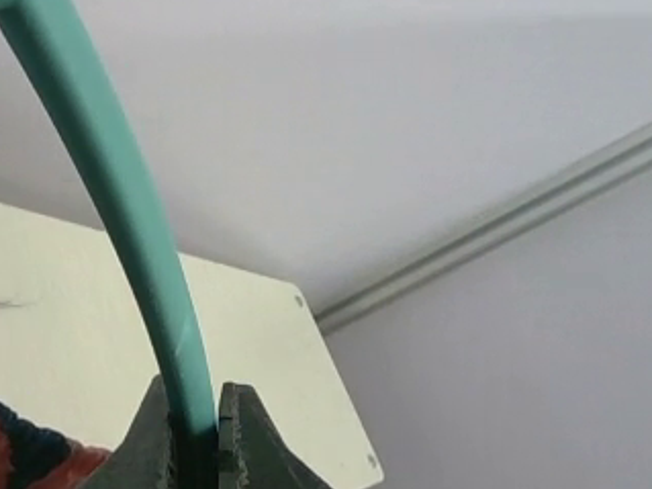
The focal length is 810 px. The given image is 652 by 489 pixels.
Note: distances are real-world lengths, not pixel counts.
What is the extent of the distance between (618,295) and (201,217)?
16.79 inches

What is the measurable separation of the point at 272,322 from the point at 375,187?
0.472 ft

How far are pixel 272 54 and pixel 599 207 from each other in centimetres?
46.3

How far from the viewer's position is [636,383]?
788 mm

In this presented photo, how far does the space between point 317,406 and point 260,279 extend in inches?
4.78

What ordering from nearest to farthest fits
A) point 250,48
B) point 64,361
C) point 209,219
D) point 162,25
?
point 64,361 → point 162,25 → point 250,48 → point 209,219

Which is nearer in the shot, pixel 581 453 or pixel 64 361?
pixel 64 361

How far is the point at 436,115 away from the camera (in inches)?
24.88

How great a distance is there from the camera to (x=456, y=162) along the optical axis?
718 mm

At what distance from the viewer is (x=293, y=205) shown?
2.174 feet

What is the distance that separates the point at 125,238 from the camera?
0.095 m

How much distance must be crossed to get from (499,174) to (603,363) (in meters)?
0.209

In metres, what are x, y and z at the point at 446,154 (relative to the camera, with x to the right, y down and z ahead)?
(0.099, -0.074, 0.698)

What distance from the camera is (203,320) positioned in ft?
1.775

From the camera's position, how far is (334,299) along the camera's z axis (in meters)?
0.875

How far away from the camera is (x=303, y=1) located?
0.458 meters

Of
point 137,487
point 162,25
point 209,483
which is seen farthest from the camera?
point 162,25

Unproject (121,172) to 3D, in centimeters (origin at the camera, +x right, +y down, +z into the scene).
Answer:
(-2.3, -0.8, 9.0)

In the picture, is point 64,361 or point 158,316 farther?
point 64,361

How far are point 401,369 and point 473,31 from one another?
40.5cm

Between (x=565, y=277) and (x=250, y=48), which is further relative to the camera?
(x=565, y=277)

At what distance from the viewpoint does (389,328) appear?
86.9cm

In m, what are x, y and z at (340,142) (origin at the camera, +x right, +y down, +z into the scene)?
(0.009, -0.075, 0.609)
